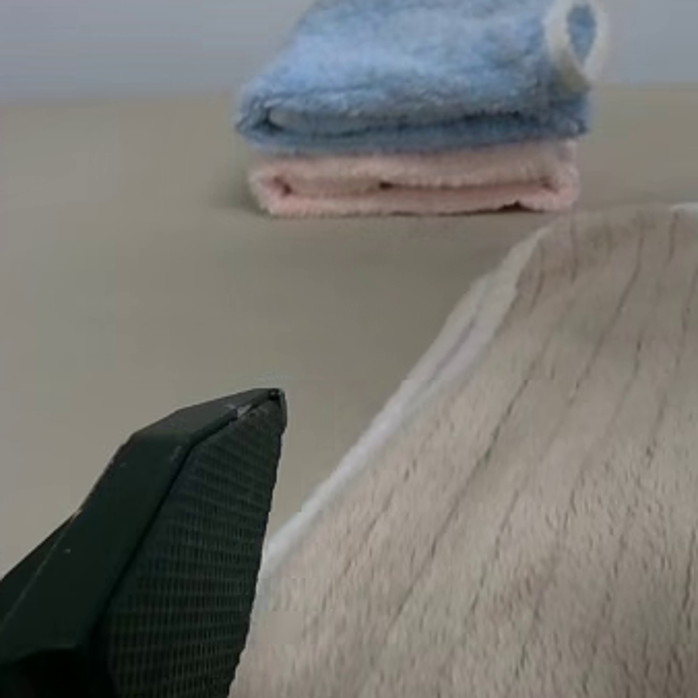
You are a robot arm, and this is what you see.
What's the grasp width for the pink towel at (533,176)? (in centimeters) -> roughly 2.8 centimeters
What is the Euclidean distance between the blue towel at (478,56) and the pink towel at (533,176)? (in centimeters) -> Close to 6.9 centimeters.
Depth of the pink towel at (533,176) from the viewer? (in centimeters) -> Somewhere near 38.1 centimeters.
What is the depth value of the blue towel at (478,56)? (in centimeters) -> Maybe 33.2 centimeters.
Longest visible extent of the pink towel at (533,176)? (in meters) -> About 0.150 meters, I think.
